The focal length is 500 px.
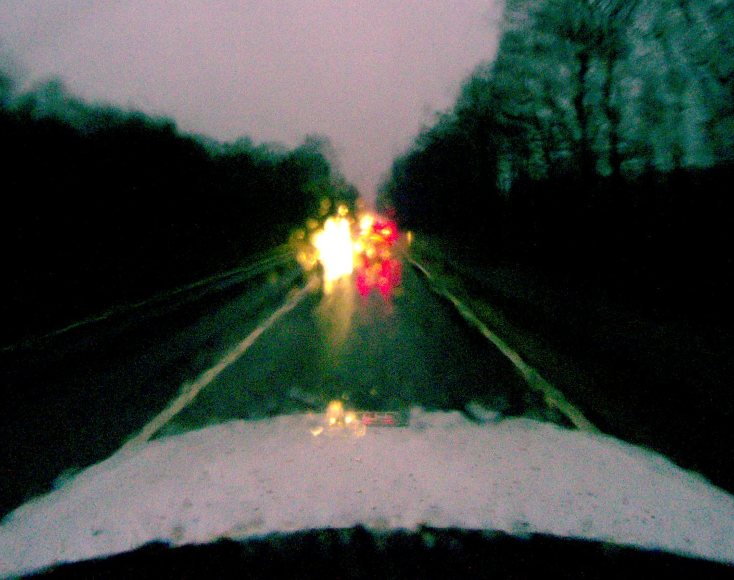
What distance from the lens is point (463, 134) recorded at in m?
37.4

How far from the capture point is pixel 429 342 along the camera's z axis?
21.3 feet

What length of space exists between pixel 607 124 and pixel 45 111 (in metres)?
29.7

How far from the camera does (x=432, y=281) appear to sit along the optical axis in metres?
14.0

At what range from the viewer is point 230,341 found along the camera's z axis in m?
6.75

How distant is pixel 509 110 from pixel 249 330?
20153mm

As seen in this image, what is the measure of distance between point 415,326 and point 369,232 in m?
17.7

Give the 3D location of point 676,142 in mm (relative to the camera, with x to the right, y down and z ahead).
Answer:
(11076, -5151, 17473)

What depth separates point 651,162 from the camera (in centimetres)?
1777

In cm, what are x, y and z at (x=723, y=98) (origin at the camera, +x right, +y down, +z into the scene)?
(907, -477, 1228)

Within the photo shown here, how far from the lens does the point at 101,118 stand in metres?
28.4

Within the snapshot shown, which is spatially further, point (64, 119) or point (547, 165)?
point (64, 119)

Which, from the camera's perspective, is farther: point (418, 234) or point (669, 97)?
point (418, 234)

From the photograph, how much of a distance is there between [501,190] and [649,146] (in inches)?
612

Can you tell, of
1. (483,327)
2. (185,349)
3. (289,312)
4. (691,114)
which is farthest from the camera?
(691,114)

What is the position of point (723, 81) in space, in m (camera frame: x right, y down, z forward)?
(9.03, -5.16, 12.17)

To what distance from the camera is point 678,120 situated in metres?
18.8

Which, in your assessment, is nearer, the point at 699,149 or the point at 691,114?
the point at 699,149

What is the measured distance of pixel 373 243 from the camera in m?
25.0

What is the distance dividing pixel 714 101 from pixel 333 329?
465 inches

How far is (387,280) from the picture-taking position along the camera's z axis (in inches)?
992

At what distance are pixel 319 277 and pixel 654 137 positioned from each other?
16.3 meters

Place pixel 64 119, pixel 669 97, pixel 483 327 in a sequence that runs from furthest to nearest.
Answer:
pixel 64 119 > pixel 669 97 > pixel 483 327
